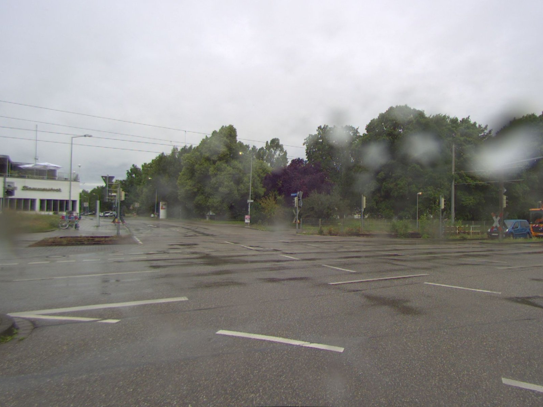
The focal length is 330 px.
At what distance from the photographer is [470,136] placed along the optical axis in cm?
4778

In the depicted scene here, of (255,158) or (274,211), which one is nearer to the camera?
(274,211)

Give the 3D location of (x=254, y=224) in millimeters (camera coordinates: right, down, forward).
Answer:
(-1762, 2112, 35716)

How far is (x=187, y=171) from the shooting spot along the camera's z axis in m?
56.4

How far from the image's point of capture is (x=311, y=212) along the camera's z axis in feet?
127

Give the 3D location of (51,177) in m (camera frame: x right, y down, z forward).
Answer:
(-28.18, -3.17, 44.69)

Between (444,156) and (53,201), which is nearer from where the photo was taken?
(444,156)

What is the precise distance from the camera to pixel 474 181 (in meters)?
46.3

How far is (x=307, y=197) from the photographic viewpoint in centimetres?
4053

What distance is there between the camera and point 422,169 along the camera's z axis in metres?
44.3

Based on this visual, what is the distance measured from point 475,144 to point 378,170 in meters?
15.8

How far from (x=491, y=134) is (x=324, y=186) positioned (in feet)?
104

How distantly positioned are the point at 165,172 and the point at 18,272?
33398 millimetres

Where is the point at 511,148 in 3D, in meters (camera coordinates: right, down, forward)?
(39.77, -8.84, 53.08)

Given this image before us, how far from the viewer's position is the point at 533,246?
99.5ft

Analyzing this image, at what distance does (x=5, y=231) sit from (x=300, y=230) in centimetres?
2055

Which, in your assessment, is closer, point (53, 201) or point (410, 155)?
point (410, 155)

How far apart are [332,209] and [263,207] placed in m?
9.07

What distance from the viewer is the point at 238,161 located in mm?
56413

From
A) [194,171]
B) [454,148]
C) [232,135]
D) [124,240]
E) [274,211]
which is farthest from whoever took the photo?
[232,135]

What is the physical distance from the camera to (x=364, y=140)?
47751 millimetres

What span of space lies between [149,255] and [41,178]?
1624 inches

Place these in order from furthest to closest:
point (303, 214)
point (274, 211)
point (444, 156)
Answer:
point (444, 156), point (274, 211), point (303, 214)
